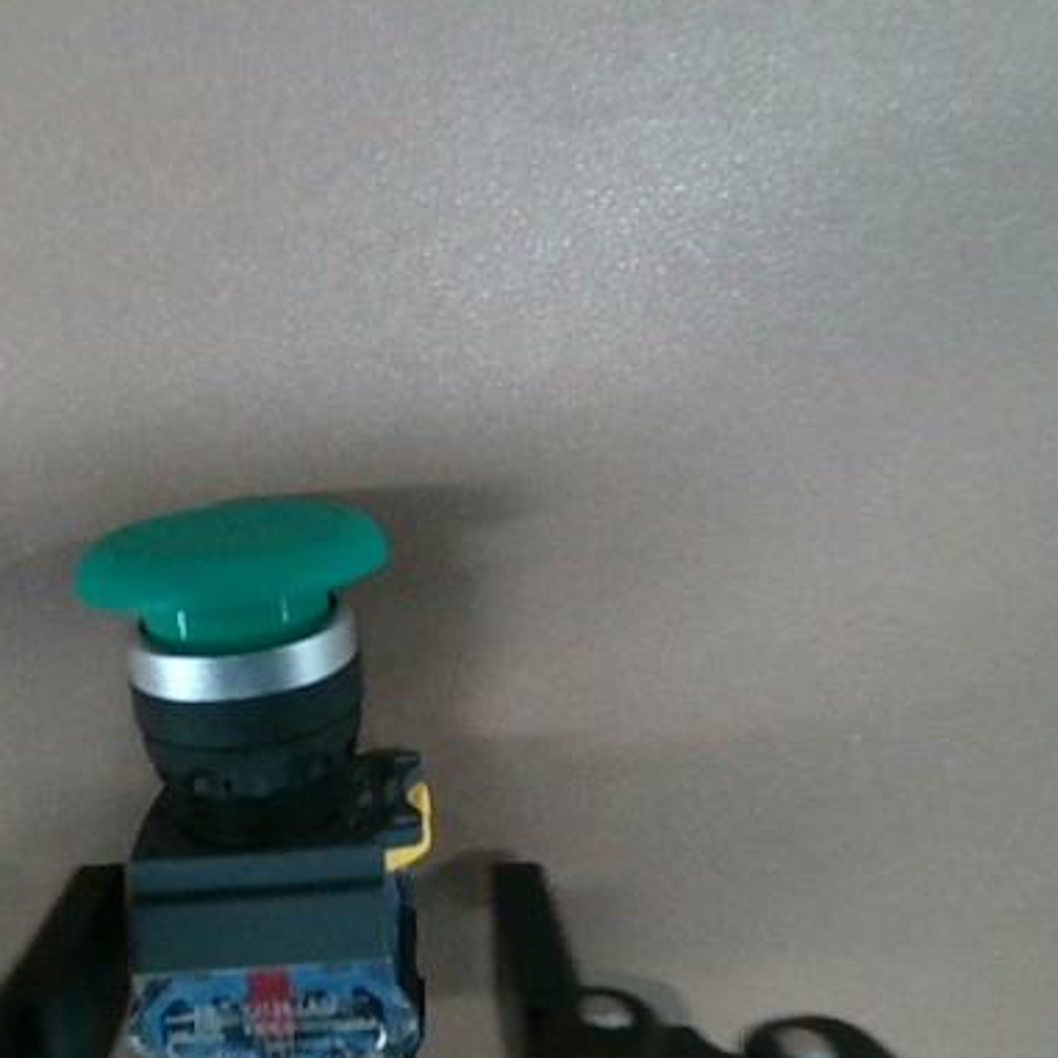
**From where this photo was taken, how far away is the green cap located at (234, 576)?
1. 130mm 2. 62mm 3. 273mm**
1.

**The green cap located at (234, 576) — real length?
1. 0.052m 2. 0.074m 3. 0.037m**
3.

